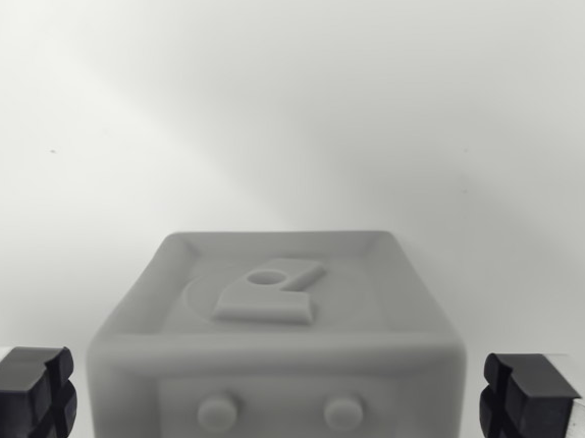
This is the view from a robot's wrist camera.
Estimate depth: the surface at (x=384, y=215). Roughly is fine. approximately 12 cm
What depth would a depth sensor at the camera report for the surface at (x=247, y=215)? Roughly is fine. approximately 12 cm
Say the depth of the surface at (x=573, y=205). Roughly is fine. approximately 12 cm
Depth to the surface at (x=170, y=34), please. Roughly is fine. approximately 11 cm
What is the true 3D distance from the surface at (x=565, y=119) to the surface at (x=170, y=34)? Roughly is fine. approximately 9 cm
